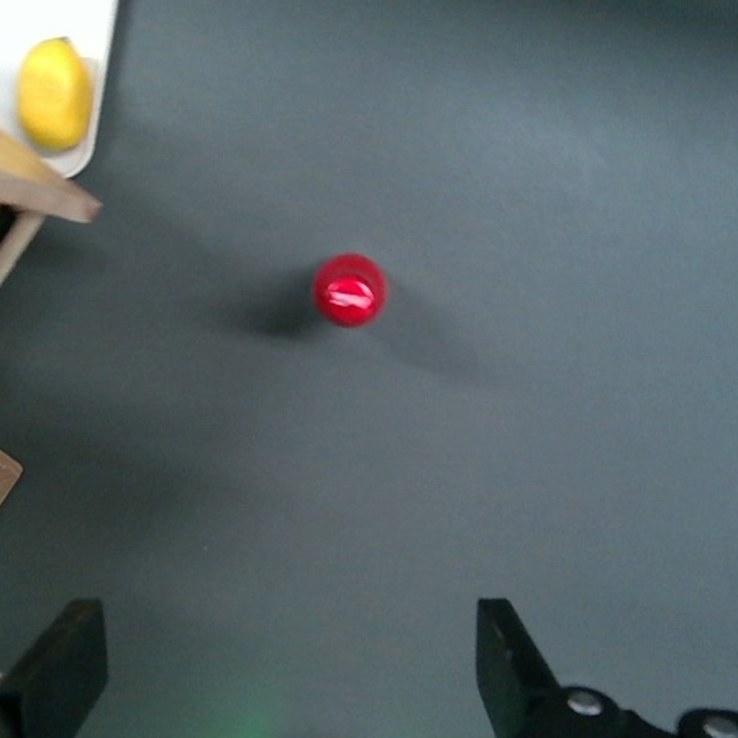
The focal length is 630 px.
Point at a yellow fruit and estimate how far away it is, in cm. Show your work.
Pixel: (56, 94)
Edge pixels: (55, 38), (55, 150)
Apparent size = 150 - 38 = 112 px
Physical size ≈ 8.2 cm
Distance = focal length × physical size / apparent size = 630 × 8.2 / 112 = 46.1 cm
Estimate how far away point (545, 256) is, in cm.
54.4
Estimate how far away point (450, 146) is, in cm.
52.6
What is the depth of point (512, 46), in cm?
50.8
